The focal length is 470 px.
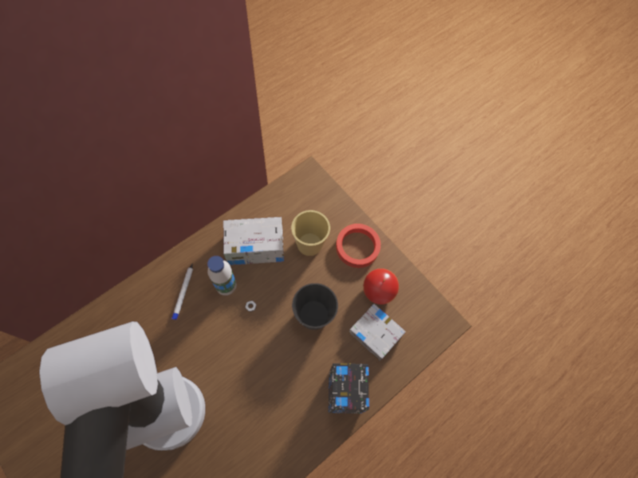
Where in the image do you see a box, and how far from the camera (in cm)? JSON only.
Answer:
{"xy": [253, 240], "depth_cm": 97.2}

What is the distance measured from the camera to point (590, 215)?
5.988 feet

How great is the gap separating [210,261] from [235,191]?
0.695 meters

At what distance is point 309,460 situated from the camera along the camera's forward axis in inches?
34.37

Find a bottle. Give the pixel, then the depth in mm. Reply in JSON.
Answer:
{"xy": [221, 276], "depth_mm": 898}

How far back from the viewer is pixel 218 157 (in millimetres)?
1329

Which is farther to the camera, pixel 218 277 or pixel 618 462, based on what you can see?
pixel 618 462

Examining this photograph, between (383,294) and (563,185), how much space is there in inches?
51.40

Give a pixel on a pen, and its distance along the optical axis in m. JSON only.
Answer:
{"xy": [183, 292], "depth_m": 0.983}

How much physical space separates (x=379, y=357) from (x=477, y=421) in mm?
776

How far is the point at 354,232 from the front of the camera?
1063mm

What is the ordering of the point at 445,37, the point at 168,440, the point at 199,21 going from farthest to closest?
the point at 445,37, the point at 199,21, the point at 168,440

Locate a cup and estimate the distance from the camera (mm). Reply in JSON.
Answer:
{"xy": [315, 306], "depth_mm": 988}

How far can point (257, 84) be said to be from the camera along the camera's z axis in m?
2.020

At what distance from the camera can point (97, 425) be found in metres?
0.584

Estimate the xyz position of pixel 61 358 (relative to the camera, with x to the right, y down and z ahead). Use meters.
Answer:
(-0.318, 0.148, 0.575)

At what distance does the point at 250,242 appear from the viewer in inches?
38.21

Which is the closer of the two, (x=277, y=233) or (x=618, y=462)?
(x=277, y=233)

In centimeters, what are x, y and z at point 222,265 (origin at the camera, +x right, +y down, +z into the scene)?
(-18.3, 5.0, 87.8)

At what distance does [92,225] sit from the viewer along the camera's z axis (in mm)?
1186

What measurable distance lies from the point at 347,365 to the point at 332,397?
0.061 m
